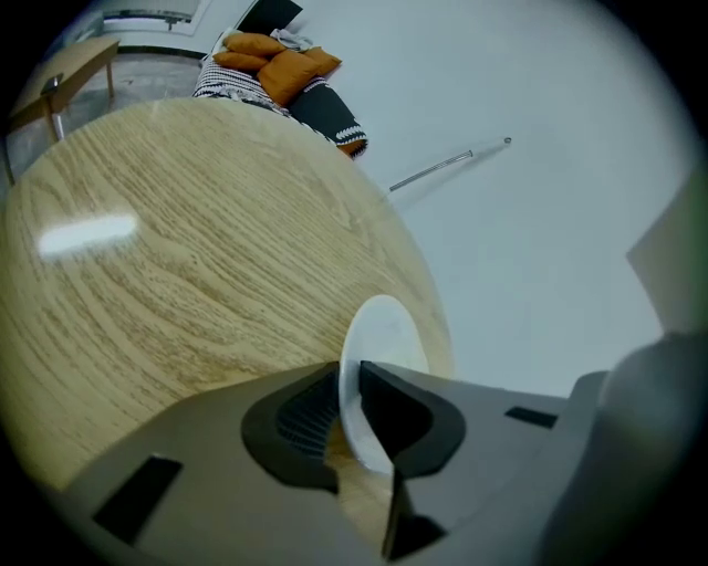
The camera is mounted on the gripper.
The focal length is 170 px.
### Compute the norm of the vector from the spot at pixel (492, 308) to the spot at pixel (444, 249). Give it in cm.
30.9

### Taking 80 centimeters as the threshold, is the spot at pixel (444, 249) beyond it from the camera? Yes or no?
No

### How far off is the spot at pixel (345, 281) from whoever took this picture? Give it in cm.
14.2

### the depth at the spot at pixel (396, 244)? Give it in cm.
26.6

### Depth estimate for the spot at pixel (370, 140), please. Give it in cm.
64.6

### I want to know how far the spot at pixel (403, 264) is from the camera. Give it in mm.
259

